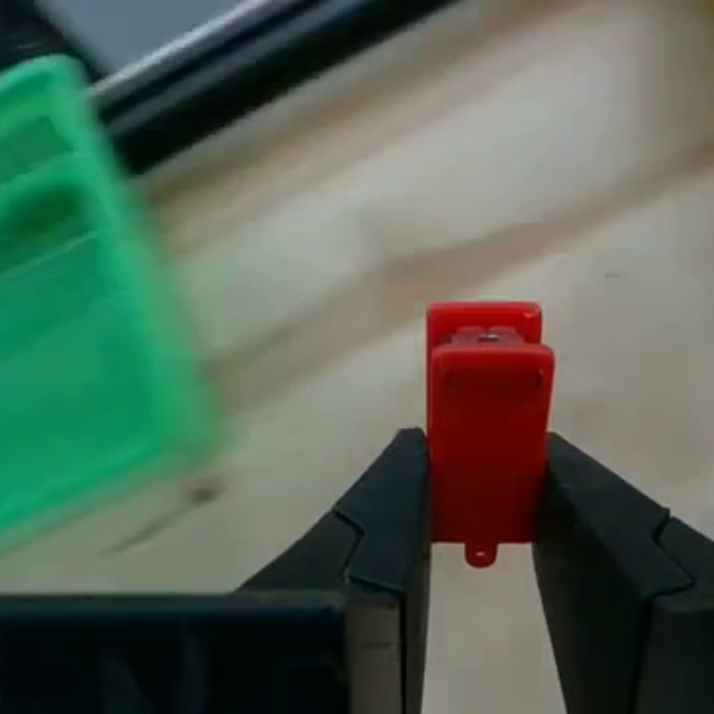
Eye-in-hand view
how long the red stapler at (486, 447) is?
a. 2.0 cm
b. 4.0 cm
b.
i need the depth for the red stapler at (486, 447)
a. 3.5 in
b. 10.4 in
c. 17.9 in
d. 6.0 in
a.
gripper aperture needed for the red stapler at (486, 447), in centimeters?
1.6 cm
